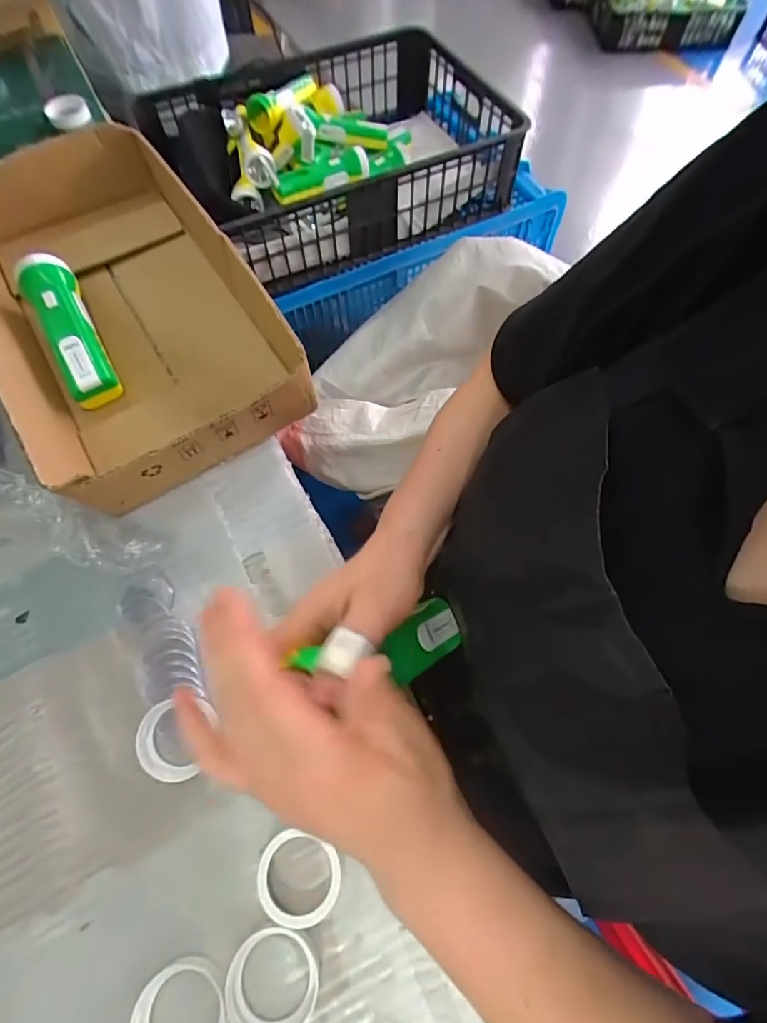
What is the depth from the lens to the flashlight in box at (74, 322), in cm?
46.5
